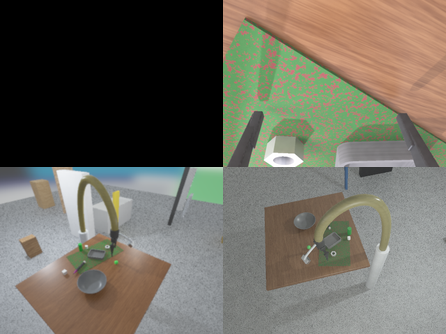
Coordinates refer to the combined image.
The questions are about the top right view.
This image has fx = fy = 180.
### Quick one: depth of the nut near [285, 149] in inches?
6.2 inches

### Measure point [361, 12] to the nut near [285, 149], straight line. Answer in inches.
5.1 inches

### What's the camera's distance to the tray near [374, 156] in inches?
6.8 inches

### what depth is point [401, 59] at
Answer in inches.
4.6 inches

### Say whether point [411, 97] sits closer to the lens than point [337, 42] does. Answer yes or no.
No

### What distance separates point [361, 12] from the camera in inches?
3.6 inches

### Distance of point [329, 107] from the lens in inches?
5.5 inches

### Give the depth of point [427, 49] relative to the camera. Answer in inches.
4.4 inches

